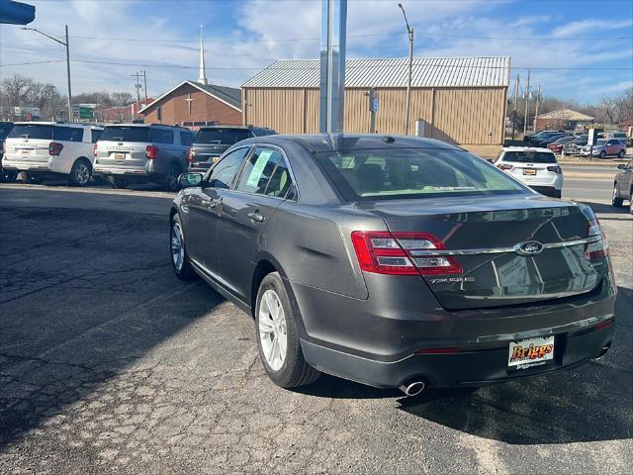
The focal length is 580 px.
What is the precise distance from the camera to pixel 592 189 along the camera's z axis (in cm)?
2012

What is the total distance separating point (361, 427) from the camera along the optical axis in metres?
3.36

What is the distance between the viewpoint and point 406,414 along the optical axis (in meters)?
3.53

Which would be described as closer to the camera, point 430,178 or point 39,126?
point 430,178

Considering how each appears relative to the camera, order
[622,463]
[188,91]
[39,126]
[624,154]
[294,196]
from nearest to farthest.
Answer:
[622,463] → [294,196] → [39,126] → [624,154] → [188,91]

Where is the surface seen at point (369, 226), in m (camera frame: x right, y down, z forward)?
(0.28, -0.06, 3.03)

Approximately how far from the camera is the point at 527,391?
3879mm

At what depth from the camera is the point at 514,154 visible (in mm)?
15031

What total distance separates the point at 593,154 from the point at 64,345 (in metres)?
45.9

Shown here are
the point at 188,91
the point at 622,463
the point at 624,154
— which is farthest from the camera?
the point at 188,91

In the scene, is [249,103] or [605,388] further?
[249,103]

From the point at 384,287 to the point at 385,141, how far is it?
1.79 metres

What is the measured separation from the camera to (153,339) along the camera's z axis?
4699 millimetres

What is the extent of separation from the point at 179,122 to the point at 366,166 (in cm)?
6469

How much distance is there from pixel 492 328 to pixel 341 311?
31.0 inches

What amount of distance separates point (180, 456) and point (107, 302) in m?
3.07

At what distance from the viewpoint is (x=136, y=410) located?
139 inches

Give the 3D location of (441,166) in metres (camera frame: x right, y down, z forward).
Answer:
(0.90, -0.51, 4.14)

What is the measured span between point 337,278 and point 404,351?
526 millimetres

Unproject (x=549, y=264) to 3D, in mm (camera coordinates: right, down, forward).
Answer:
(1247, 146, 3090)

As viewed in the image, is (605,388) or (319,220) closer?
(319,220)

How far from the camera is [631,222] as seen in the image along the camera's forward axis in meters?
12.1

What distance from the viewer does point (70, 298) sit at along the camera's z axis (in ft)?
19.2
